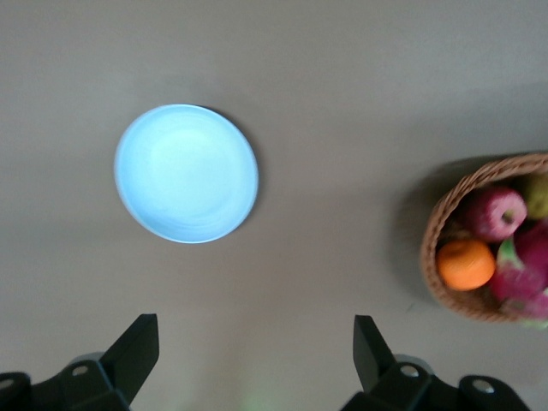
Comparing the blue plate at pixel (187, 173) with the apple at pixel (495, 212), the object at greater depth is the blue plate.
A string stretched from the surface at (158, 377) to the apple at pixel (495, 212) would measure 604 mm.
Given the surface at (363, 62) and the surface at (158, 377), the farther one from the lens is the surface at (158, 377).
